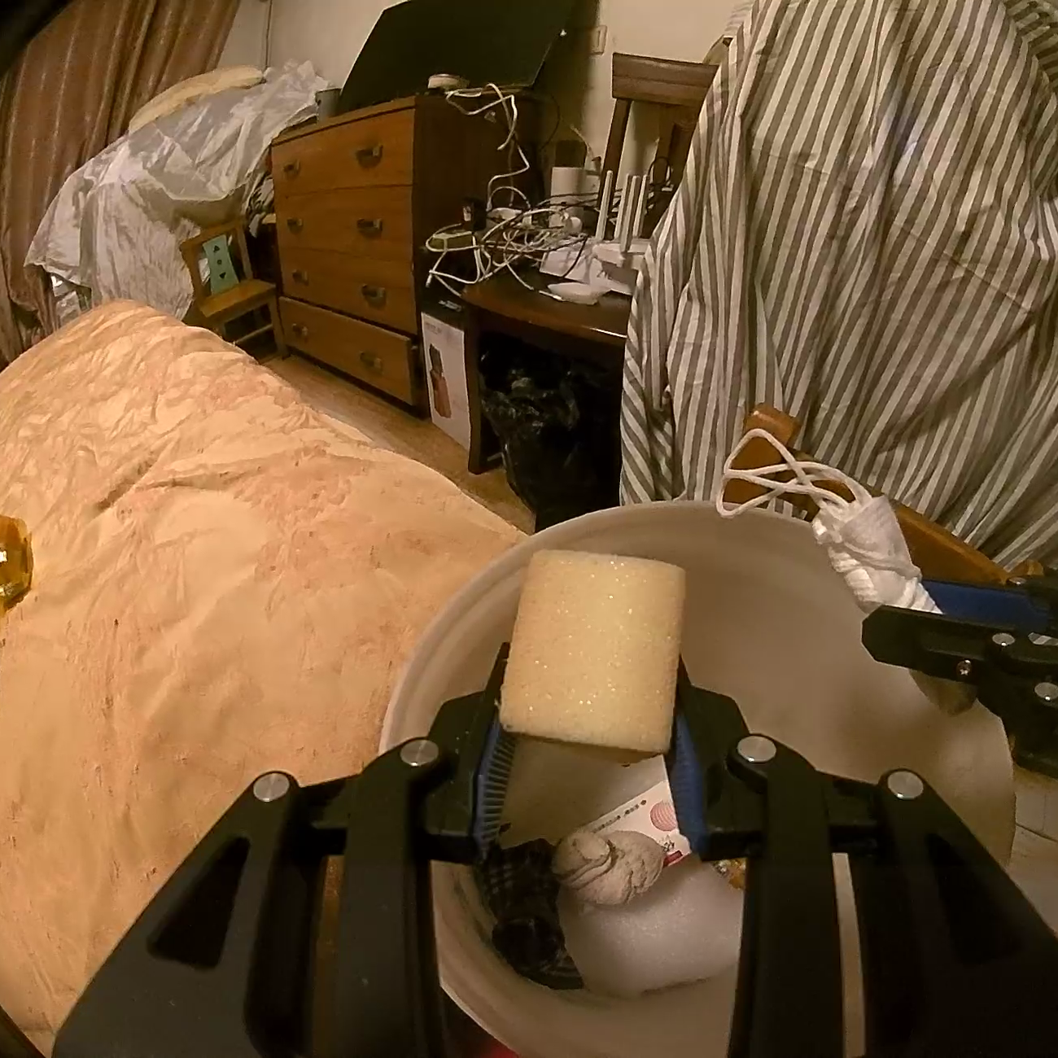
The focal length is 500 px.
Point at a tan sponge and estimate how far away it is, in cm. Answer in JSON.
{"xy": [596, 633], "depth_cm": 9.7}
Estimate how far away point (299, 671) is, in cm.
18.2
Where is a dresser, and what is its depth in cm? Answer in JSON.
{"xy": [365, 181], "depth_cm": 85.3}
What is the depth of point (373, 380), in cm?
124.0
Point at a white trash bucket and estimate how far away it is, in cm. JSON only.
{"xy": [772, 622], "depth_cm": 26.5}
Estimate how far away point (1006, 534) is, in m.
0.505
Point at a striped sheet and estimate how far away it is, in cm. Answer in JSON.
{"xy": [940, 225], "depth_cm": 38.6}
